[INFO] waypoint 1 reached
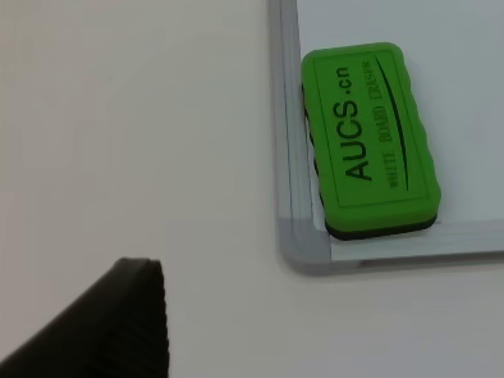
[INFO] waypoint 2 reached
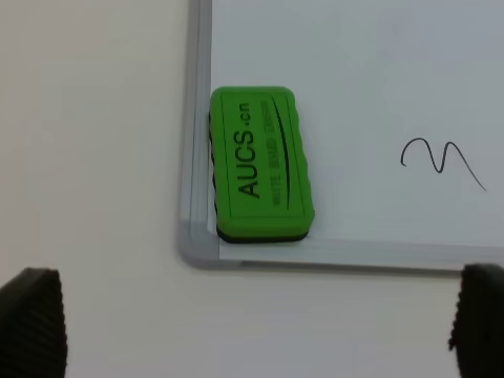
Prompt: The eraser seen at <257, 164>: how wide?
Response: ~5.9 cm

